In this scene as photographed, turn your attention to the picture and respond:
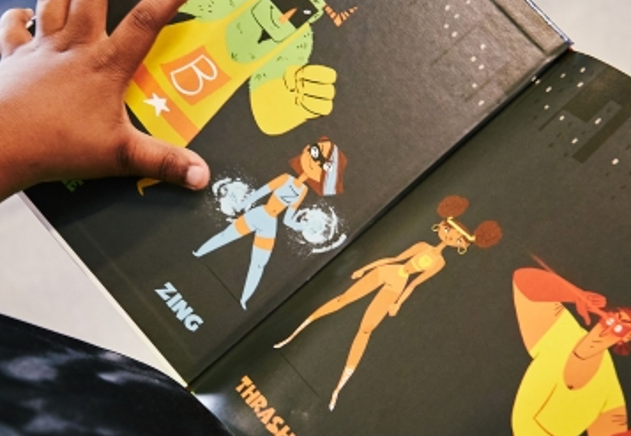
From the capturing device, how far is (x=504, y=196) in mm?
566

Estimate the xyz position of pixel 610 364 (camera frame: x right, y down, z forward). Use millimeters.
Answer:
(185, 93, 528)

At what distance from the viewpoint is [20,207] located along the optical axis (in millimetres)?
1232

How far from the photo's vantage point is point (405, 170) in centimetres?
57

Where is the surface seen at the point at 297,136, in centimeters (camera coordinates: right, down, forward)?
(-1, -6, 59)

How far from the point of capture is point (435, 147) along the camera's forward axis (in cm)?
58

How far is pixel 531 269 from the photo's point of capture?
55 cm

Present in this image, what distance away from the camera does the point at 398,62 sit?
588 mm

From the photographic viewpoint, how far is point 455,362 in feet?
1.76

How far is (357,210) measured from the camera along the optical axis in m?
0.57

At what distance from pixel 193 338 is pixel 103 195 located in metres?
0.13

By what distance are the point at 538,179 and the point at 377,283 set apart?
0.13 m

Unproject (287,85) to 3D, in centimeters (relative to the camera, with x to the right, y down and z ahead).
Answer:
(-2, -10, 59)

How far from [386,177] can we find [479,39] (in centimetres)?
12

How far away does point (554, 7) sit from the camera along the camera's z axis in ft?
4.14

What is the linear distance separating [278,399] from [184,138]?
0.20m

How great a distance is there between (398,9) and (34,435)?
386mm

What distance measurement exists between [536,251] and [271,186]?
0.61 ft
